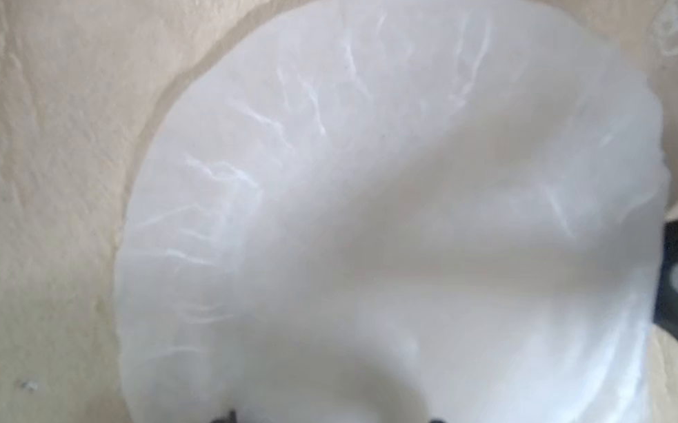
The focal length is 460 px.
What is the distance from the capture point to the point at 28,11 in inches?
3.39

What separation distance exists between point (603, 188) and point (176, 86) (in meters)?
0.093

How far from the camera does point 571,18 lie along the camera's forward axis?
10.2cm

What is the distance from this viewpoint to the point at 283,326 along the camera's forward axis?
9.3 cm

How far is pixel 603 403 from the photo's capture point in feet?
0.334

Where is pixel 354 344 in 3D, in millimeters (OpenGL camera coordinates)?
(3, -25, -94)

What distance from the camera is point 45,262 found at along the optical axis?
8.9cm

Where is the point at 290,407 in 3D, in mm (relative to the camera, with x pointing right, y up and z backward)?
(-10, -36, -93)

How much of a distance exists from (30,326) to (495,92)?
104 millimetres

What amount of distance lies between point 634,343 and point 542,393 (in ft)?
0.077

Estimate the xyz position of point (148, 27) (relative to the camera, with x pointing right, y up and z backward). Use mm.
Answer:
(-38, 34, -90)

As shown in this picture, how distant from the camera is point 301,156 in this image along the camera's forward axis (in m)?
0.094

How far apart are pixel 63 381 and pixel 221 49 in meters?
0.068

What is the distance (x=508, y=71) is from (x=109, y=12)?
8.3 centimetres

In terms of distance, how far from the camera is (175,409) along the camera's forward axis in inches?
3.59

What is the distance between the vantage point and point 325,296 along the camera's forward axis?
9.4cm

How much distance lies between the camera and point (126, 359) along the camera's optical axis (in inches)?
3.58

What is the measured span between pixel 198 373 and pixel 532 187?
0.077m
